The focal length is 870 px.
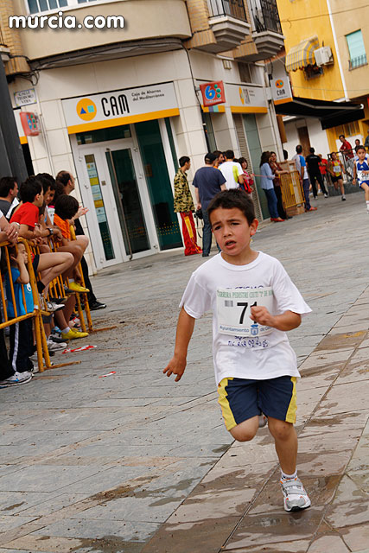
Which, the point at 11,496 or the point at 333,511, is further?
the point at 11,496

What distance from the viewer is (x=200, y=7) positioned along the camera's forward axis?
21391 millimetres

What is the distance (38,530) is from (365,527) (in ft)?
4.80

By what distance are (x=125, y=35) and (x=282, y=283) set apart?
16977 millimetres

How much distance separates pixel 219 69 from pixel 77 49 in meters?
5.83

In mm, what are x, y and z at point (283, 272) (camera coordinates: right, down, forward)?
(415, -16, 3652)

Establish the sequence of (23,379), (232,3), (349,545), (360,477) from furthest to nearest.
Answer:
(232,3) → (23,379) → (360,477) → (349,545)

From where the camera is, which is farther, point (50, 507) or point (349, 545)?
point (50, 507)

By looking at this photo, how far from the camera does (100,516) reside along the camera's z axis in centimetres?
385

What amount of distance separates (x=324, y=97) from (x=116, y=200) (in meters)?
29.5

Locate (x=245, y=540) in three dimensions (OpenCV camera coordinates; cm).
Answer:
(24, 101, 332)

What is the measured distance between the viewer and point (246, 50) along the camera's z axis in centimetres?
2631

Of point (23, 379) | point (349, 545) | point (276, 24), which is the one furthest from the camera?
point (276, 24)

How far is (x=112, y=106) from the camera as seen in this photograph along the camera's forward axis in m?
20.7

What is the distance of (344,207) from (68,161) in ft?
26.6

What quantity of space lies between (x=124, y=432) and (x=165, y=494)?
130cm

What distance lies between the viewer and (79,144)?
2072 centimetres

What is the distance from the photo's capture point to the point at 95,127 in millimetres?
20453

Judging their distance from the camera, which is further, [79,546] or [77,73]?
[77,73]

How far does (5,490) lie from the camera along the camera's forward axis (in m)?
4.54

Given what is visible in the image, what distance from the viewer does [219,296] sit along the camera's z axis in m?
3.69

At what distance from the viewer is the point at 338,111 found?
3888cm

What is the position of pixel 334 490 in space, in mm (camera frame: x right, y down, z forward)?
(622, 891, 3607)
